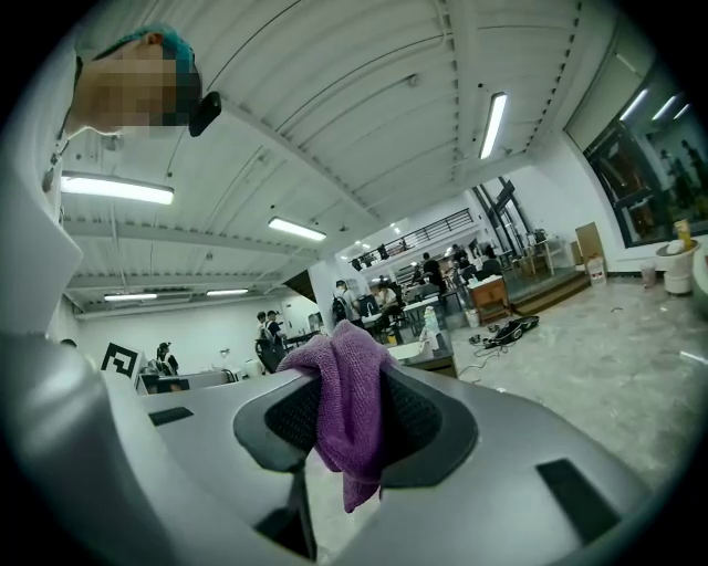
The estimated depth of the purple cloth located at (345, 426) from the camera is 8 cm.
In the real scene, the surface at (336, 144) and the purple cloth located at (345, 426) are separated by 219 cm, point to point.
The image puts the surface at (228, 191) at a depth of 157 cm.
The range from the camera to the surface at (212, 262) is 286 cm.
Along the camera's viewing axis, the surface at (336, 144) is 155 cm out.
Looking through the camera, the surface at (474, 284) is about 272 cm away.
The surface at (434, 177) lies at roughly 267 cm from the camera.
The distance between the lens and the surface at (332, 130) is 136 cm.
